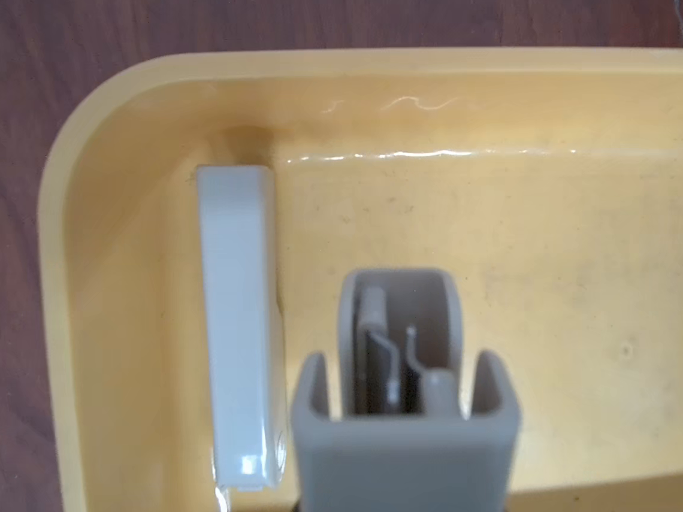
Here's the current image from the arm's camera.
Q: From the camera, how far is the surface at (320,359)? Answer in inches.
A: Approximately 2.7 inches.
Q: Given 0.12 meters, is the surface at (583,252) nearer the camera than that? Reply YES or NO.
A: NO
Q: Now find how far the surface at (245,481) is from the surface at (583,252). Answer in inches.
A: 7.7 inches or so.
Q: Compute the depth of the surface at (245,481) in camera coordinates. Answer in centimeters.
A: Close to 19.5 centimeters.
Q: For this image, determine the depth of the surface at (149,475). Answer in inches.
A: I'd say 7.5 inches.
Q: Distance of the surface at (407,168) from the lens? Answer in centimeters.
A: Depth: 19.8 centimeters.
